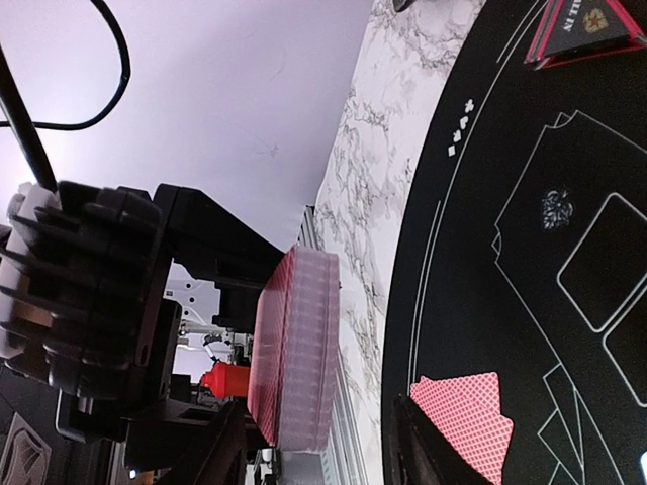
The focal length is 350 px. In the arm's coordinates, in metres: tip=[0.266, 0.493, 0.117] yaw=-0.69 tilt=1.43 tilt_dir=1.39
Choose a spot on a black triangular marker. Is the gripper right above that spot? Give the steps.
Black triangular marker: at (578, 29)
Where the gripper would land: (318, 416)
Offset right in the image ≈ 0.101 m
Offset up in the image ≈ 0.125 m
Image right, in the arm's axes = (cos(yaw), sin(yaw)) = (cos(-0.69), sin(-0.69)) = (0.771, -0.637)
Image up, in the arm's axes = (-sin(yaw), cos(yaw)) = (0.637, 0.771)
Move = offset right · image right + offset up · image up = 0.101 · (0.771, -0.637) + 0.125 · (0.637, 0.771) = (0.157, 0.032) m
Goal = tip + move = (0.266, 0.493) + (0.157, 0.032) = (0.423, 0.525) m
Length of the move = √(0.157² + 0.032²) = 0.160 m
Lined up (within 0.02 m)? 0.160 ≥ 0.02, so no
